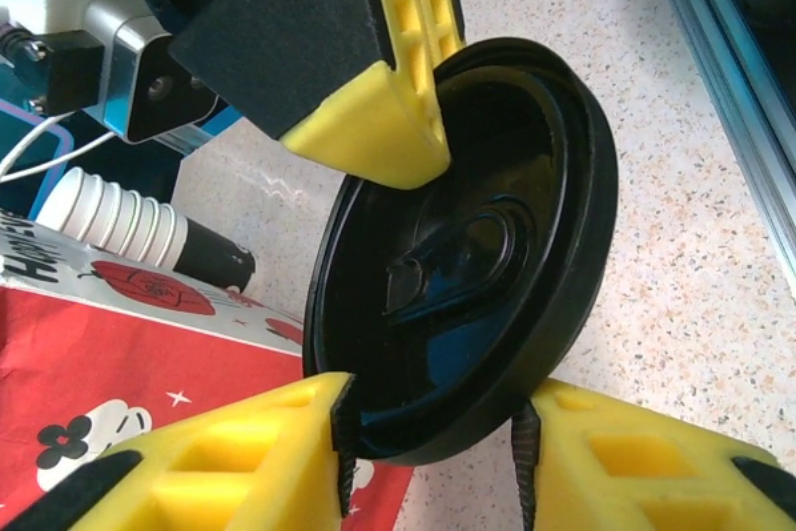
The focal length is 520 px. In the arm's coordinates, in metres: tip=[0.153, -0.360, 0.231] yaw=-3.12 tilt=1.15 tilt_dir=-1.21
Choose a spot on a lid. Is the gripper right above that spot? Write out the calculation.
Lid: pixel (454, 285)
Going straight down, the gripper lands at: (432, 401)
Gap right in the picture ≈ -0.001 m
Gap up in the picture ≈ 0.028 m
Picture right, in the arm's axes = (cos(yaw), sin(yaw)) = (cos(-3.12), sin(-3.12)) = (-1.000, -0.022)
Picture up, in the arm's axes = (-sin(yaw), cos(yaw)) = (0.022, -1.000)
Move = gap right × picture right + gap up × picture up = -0.001 × (-1.000, -0.022) + 0.028 × (0.022, -1.000) = (0.002, -0.028) m
Goal = tip + move = (0.153, -0.360) + (0.002, -0.028) = (0.155, -0.388) m
Length of the move = √(0.002² + (-0.028)²) = 0.028 m
Lined up (within 0.02 m)? 0.028 ≥ 0.02, so no
